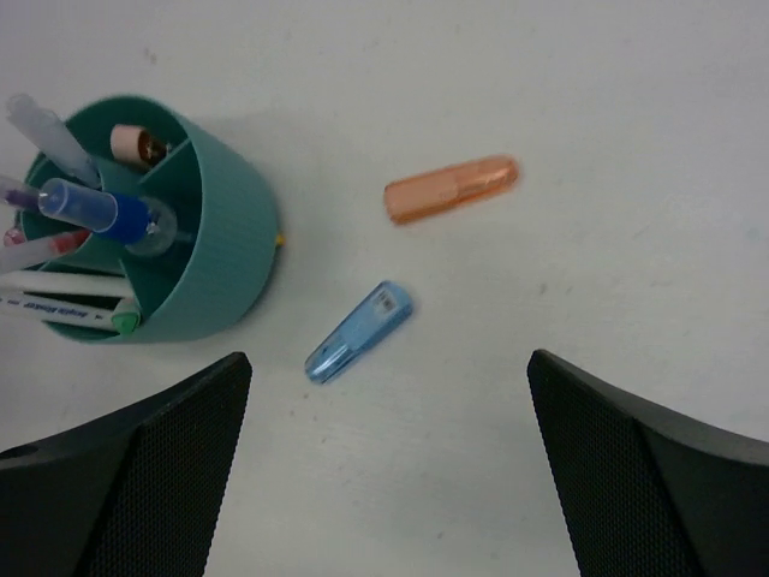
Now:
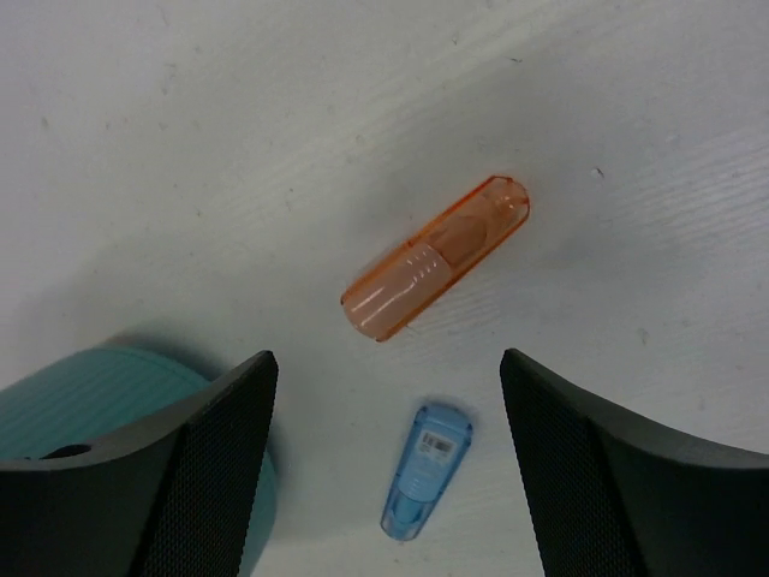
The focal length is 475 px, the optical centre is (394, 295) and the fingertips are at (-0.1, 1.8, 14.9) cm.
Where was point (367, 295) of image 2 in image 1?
[403, 190]
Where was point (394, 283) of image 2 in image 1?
[423, 189]
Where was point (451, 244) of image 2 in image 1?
[465, 180]
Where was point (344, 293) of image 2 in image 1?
[389, 184]
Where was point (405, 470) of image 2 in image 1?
[353, 316]
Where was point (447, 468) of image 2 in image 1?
[381, 324]
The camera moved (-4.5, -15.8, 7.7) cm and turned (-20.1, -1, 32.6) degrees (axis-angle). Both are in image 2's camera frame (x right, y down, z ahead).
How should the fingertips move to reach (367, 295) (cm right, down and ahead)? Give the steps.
In image 1: (403, 190)
Lens distortion: small
With the camera's turn undone = (403, 190) rotated by (20.1, 1, -32.6) degrees = (295, 14)
Shift in y = 14 − 295 = -281 px
Pixels from centre = 14 − 295 = -281 px
Depth = (focal length × move down − pixels from centre × move ahead) ÷ shift = (475 × (-15.8) − (-281) × 7.7) ÷ (-281) = (-7505 − (-2163.7)) ÷ (-281) = -5341.3 ÷ (-281) = 19.0 cm
Right of the camera = (x − centre x) × depth ÷ focal length = (367 − 394) × 19.0 ÷ 475 = -1.1 cm
Down from the camera = (y − centre y) × depth ÷ focal length = (295 − 295) × 19.0 ÷ 475 = 0.0 cm
From the fingertips = (right, down, depth) − fingertips = (-1.1, 0.0, 19.0) − (-0.1, 1.8, 14.9) = (-1.0, -1.8, 4.1) cm
Would closing now pinch that exact spot? no
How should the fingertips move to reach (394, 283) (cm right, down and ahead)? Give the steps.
In image 1: (423, 189)
Lens distortion: small
With the camera's turn undone = (423, 189) rotated by (20.1, 1, -32.6) degrees = (313, -1)
Shift in y = -1 − 283 = -284 px
Pixels from centre = -1 − 295 = -296 px
Depth = (focal length × move down − pixels from centre × move ahead) ÷ shift = (475 × (-15.8) − (-296) × 7.7) ÷ (-284) = (-7505 − (-2279.2)) ÷ (-284) = -5225.8 ÷ (-284) = 18.4 cm
Right of the camera = (x − centre x) × depth ÷ focal length = (394 − 394) × 18.4 ÷ 475 = 0.0 cm
Down from the camera = (y − centre y) × depth ÷ focal length = (283 − 295) × 18.4 ÷ 475 = -0.5 cm
From the fingertips = (right, down, depth) − fingertips = (0.0, -0.5, 18.4) − (-0.1, 1.8, 14.9) = (0.1, -2.3, 3.5) cm
Would closing now pinch that exact spot? no
